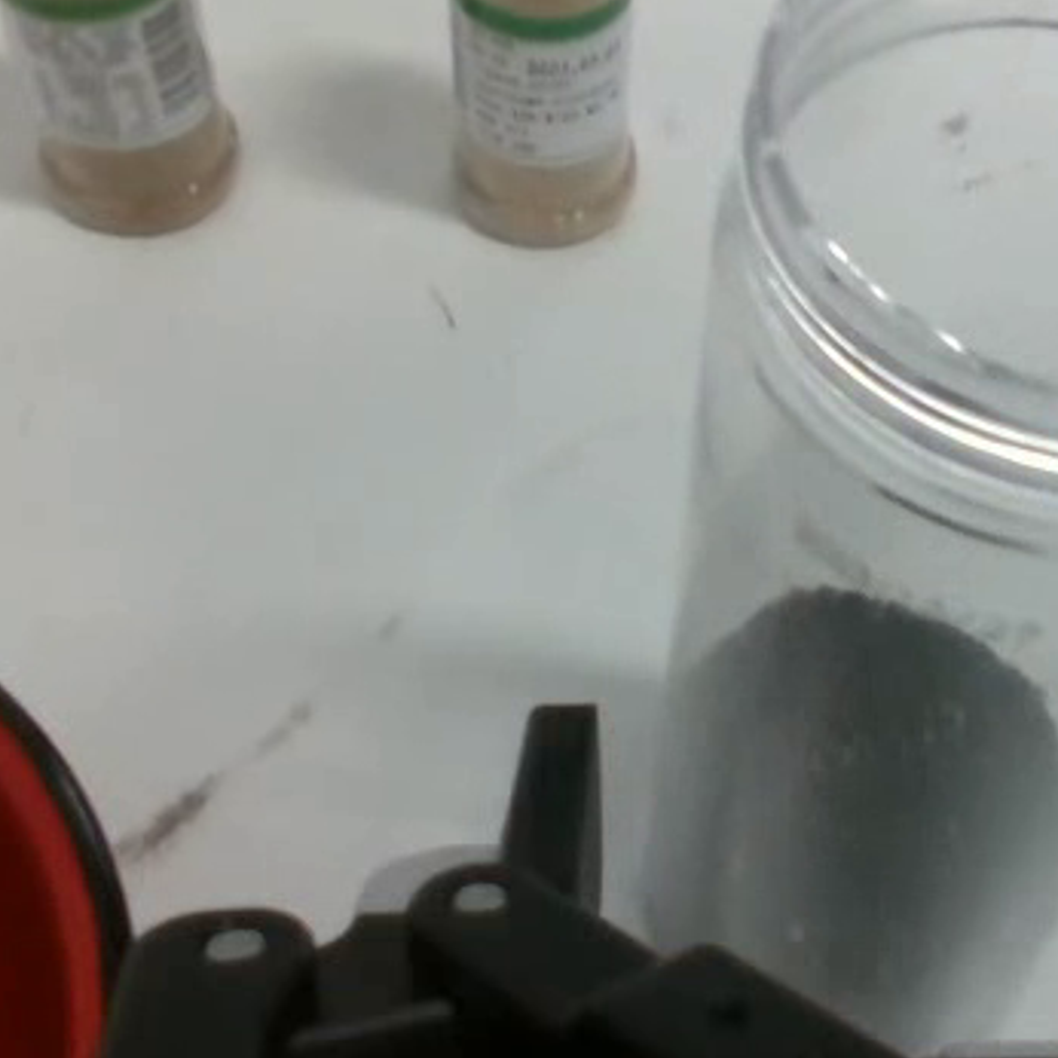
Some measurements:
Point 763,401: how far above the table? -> About 0.156 m
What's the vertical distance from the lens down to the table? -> About 0.289 m
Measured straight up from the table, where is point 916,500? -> About 0.158 m
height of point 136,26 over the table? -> About 0.051 m
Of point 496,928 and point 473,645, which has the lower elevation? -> Point 473,645
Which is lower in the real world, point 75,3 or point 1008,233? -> Point 75,3
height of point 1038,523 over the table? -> About 0.160 m
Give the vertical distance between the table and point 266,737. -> About 0.000 m
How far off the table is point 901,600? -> About 0.141 m
